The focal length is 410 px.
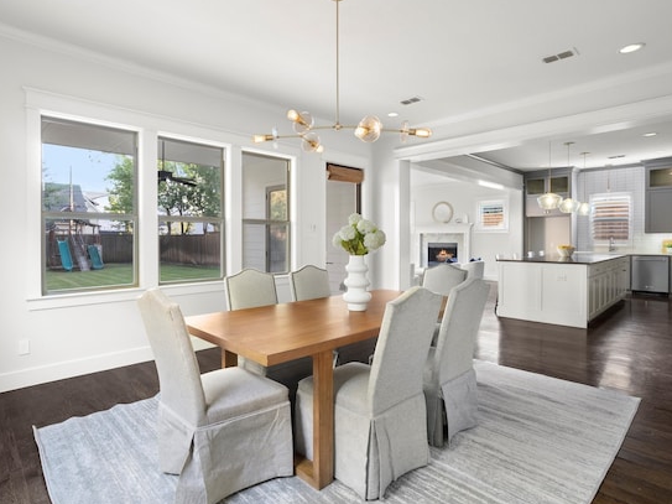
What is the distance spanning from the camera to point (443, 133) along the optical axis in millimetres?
5500

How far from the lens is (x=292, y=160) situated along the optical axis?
521 centimetres

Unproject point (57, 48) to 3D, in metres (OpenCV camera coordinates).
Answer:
(-2.30, -1.68, 3.27)

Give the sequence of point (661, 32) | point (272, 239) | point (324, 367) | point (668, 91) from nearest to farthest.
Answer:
point (324, 367), point (661, 32), point (668, 91), point (272, 239)

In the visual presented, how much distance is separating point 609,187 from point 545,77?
6388mm

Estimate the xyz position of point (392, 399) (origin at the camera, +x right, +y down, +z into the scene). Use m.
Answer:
(0.27, 0.72, 2.02)

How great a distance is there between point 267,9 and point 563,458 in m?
3.36

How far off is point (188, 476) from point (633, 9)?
400cm

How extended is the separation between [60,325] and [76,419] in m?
1.07

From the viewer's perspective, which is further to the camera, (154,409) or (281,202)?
(281,202)

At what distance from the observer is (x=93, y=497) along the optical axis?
1.89m

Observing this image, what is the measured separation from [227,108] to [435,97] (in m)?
2.34

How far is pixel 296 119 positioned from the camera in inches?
102

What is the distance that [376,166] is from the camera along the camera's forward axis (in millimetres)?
6364

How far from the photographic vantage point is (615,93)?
165 inches

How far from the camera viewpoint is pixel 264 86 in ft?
14.0

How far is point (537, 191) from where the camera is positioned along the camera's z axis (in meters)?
9.76

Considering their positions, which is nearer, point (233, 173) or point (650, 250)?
point (233, 173)

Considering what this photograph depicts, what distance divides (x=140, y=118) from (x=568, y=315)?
5727 mm

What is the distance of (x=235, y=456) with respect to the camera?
6.30 feet

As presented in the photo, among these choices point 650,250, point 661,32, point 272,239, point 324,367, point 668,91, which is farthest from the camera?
point 650,250

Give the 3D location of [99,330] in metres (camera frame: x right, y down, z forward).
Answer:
(-2.14, 0.70, 3.61)

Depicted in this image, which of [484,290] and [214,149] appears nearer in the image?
[484,290]
